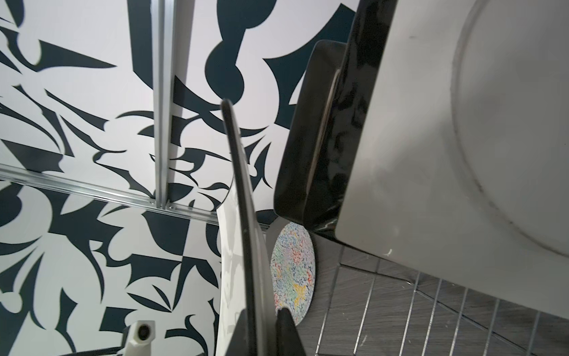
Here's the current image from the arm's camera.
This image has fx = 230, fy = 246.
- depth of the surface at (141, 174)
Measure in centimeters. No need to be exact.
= 64
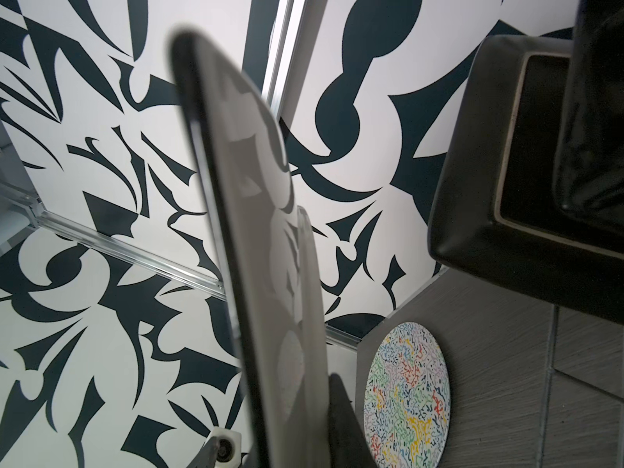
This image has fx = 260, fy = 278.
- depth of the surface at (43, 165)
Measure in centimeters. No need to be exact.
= 58
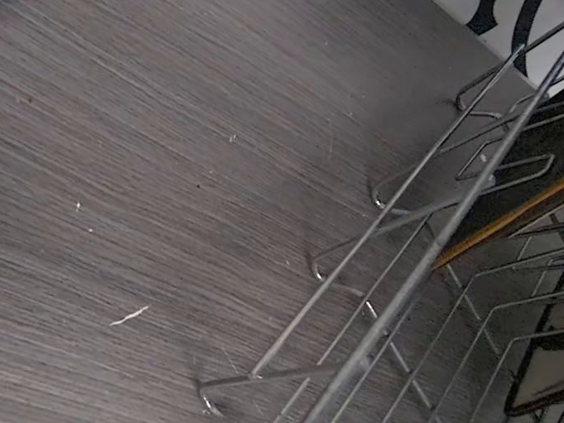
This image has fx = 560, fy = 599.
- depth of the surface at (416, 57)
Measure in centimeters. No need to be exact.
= 50
